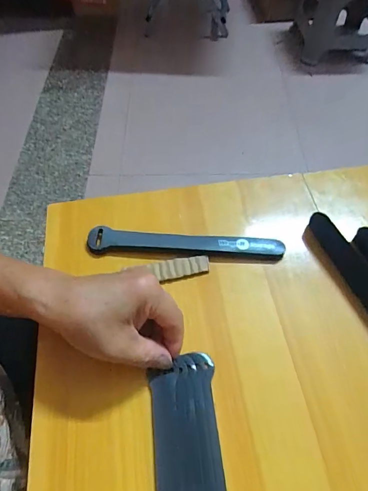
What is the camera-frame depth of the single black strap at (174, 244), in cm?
33.9
